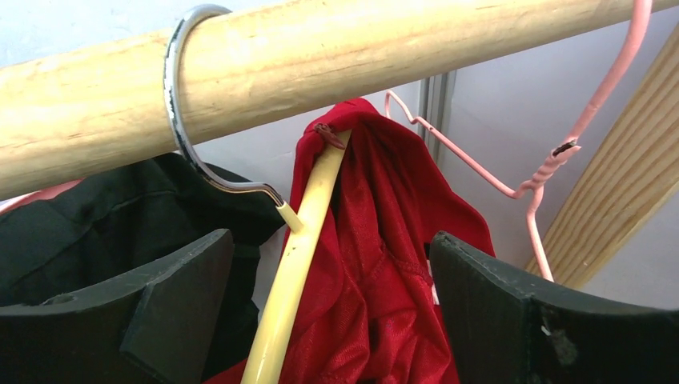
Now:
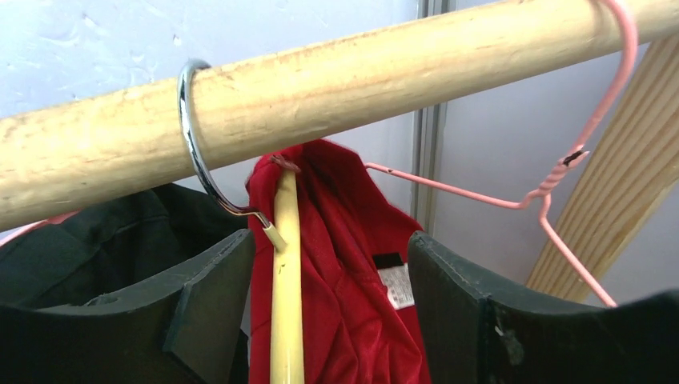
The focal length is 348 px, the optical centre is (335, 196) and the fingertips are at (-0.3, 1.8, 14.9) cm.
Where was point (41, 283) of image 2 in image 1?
[16, 270]
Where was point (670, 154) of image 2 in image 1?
out of view
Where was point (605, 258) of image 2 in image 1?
[614, 242]
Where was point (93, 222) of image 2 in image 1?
[85, 198]
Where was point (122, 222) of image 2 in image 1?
[120, 198]
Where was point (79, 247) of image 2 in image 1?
[66, 227]
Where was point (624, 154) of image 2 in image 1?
[645, 131]
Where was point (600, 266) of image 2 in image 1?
[607, 249]
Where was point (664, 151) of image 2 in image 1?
out of view
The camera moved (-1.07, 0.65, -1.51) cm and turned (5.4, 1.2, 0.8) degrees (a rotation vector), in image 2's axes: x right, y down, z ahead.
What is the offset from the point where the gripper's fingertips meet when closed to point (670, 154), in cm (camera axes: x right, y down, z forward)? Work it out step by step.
Same point in image 1: out of view, so can't triangulate
Estimated depth ≈ 19.8 cm
Right of the camera ≈ 19.4 cm
Down from the camera ≈ -2.4 cm
From the fingertips = (right, down, depth) - fingertips = (19.4, -2.4, 19.8) - (-0.3, 1.8, 14.9) = (19.7, -4.2, 4.9) cm
Would the fingertips close on that exact spot? no
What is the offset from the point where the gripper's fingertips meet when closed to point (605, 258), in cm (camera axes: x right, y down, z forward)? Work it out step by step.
Same point in image 1: (614, 242)
Lens distortion: small
Without the rotation = (614, 242) rotated by (-5.4, -1.2, -0.8) degrees = (607, 271)
Disparity in y = 271 - 258 = 13 px
Pixels from centre = 271 - 196 = 75 px
Depth = (focal length · move down - pixels from centre · move ahead) / disparity = (348 · 0.65 - 75 · (-1.51)) / 13 = (226.2 - (-113.25)) / 13 = 339.45 / 13 = 26.1 cm
Right of the camera ≈ 20.6 cm
Down from the camera ≈ 4.8 cm
From the fingertips = (right, down, depth) - fingertips = (20.6, 4.8, 26.1) - (-0.3, 1.8, 14.9) = (20.9, 3.0, 11.2) cm
Would the fingertips close on that exact spot? no
